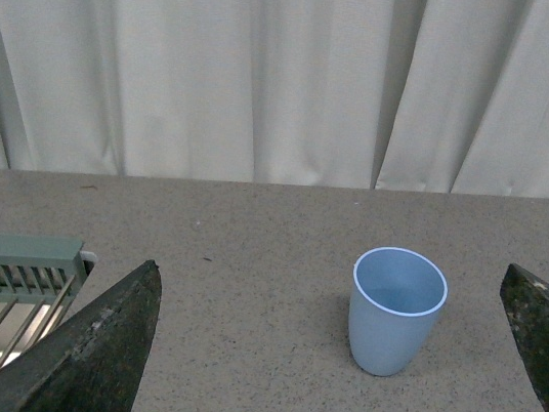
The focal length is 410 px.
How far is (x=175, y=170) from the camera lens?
65.6cm

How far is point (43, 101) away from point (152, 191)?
196mm

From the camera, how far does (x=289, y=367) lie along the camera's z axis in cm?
39.1

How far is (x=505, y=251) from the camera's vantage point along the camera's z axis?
0.55m

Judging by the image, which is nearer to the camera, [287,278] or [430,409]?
[430,409]

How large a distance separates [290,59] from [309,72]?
0.103ft

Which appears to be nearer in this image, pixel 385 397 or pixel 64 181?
pixel 385 397

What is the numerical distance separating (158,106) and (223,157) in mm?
120

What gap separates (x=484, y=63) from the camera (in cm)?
54.7

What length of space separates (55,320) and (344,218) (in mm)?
384

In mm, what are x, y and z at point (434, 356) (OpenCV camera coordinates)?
(162, 151, 406)

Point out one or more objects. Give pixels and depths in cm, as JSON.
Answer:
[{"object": "cup", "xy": [393, 323], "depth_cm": 31.9}, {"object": "green slatted rack", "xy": [14, 268], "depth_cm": 50.0}]

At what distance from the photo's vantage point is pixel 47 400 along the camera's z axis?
2.44 inches

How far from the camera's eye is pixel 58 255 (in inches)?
18.79

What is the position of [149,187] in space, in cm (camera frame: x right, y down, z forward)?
(-19.4, -3.0, 64.0)

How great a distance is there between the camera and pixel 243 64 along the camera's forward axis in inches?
21.67

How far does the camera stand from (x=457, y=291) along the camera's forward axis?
1.583ft

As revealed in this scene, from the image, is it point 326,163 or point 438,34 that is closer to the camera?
point 438,34
